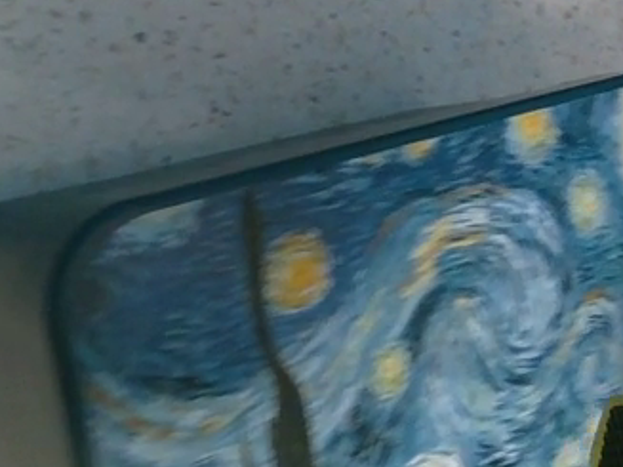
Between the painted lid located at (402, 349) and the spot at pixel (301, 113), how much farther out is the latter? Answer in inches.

The gap is 3.2 inches.

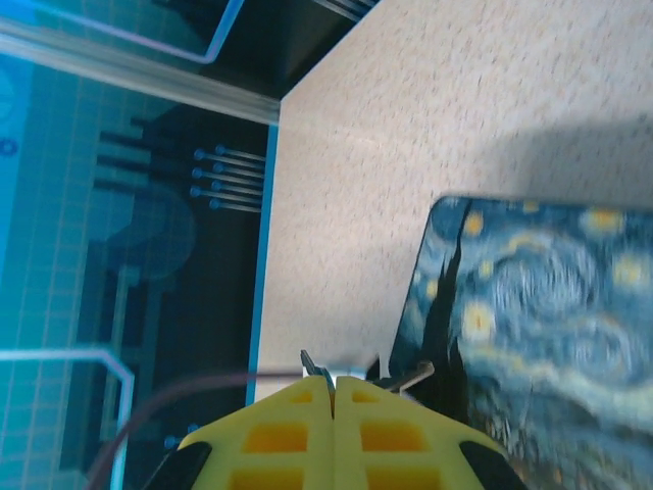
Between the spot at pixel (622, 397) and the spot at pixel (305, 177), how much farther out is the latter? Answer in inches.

The gap is 18.8 inches.

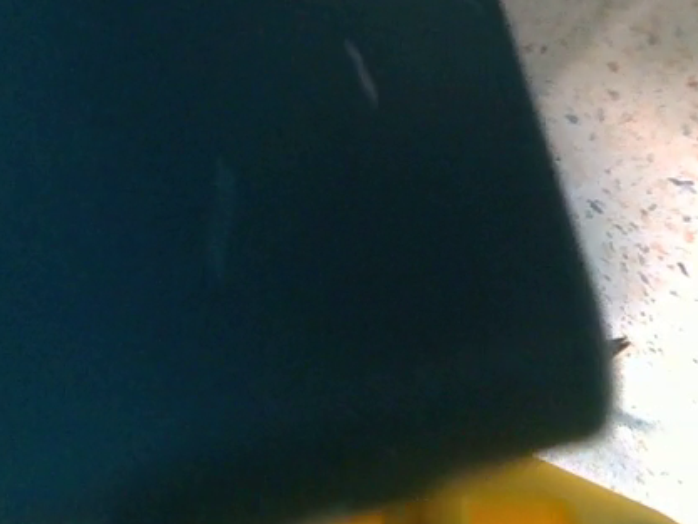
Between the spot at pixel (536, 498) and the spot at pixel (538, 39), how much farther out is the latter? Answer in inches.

The gap is 2.7 inches.

